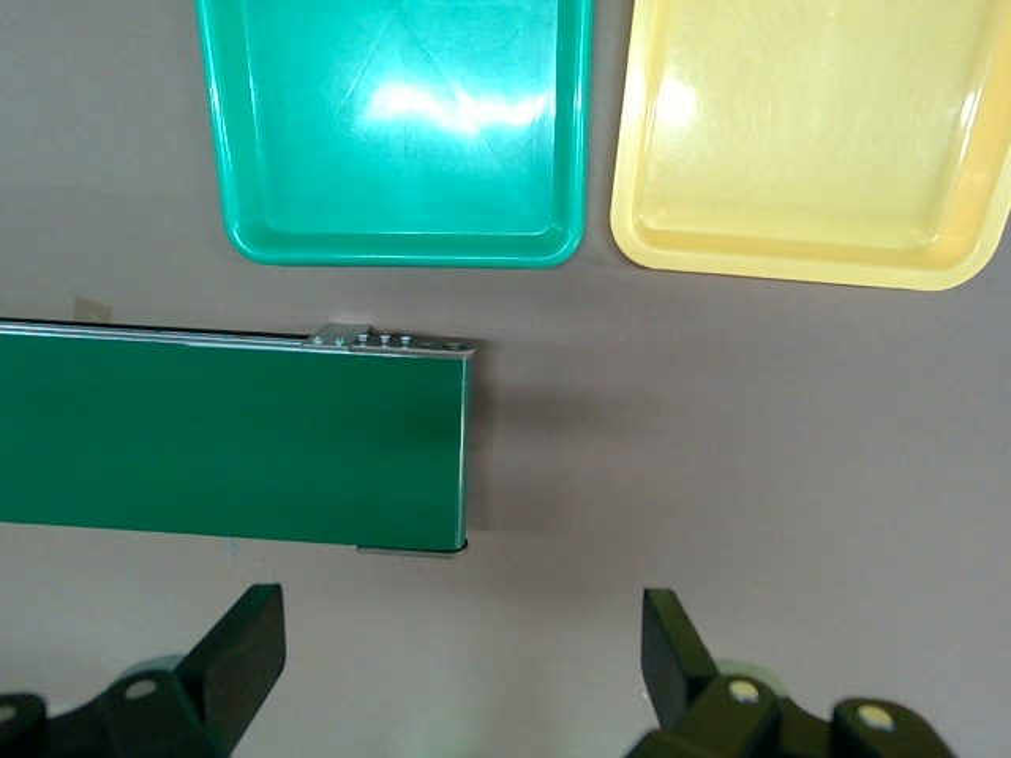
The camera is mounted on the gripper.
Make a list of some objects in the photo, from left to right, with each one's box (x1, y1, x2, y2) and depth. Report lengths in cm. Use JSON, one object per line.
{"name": "green plastic tray", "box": [0, 322, 471, 553], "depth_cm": 42.7}
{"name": "green plastic tray", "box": [196, 0, 592, 268], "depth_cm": 42.8}
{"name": "yellow plastic tray", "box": [611, 0, 1011, 291], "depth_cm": 41.8}

